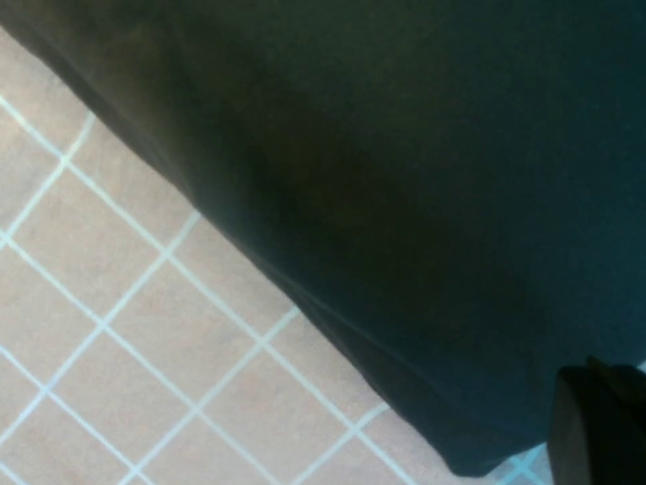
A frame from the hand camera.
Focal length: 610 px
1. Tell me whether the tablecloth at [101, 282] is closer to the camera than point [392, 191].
no
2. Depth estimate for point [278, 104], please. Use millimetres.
187 millimetres
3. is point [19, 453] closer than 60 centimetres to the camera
yes
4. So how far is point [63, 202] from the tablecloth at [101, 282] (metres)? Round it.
0.03 metres
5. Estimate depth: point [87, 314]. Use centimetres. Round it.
24 centimetres
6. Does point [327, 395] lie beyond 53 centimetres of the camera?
no
